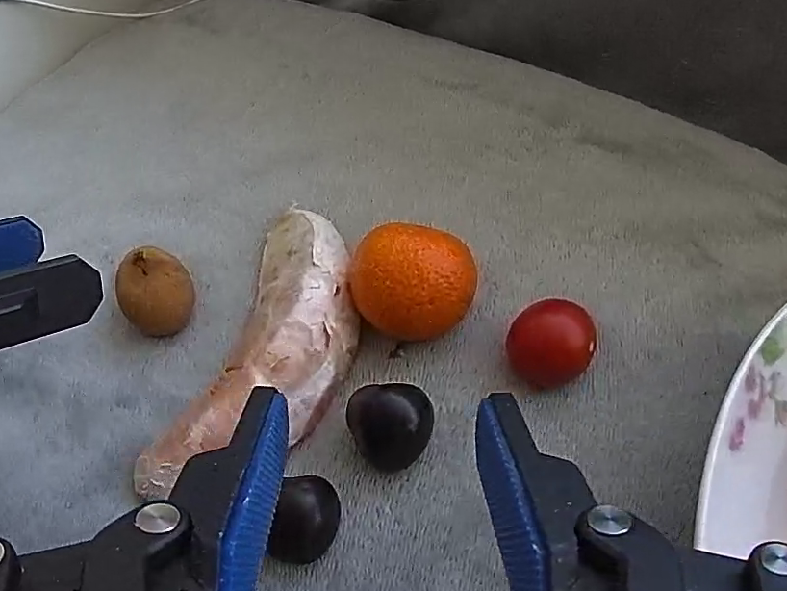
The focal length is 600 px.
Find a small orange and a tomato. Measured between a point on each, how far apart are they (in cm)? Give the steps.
Small orange: at (411, 276), depth ≈ 16.2 cm
Tomato: at (550, 341), depth ≈ 15.4 cm
Offset across the image ≈ 4.1 cm
Depth offset = 16.2 - 15.4 = 0.8 cm
Distance = √(offset across the image² + depth offset²) = √(4.1² + 0.8²) = 4.2 cm
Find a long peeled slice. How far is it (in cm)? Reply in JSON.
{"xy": [299, 337], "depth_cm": 16.0}
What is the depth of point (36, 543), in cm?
14.5
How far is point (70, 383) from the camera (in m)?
0.183
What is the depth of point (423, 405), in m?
0.148
